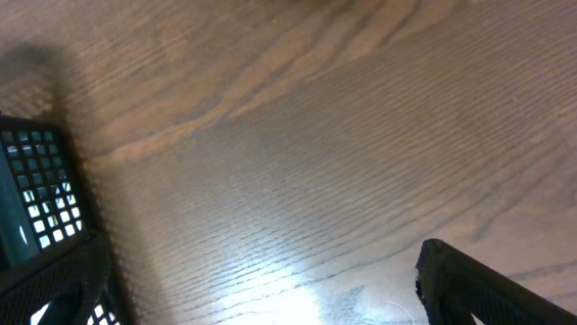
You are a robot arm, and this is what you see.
How far must you still advance to be level with the dark perforated basket at pixel (5, 212)?
(1) 10.8 inches (2) 7.4 inches
2
How far do I shift left or right to line up with the dark perforated basket at pixel (5, 212)?
(1) 9.8 inches right (2) 9.8 inches left
2
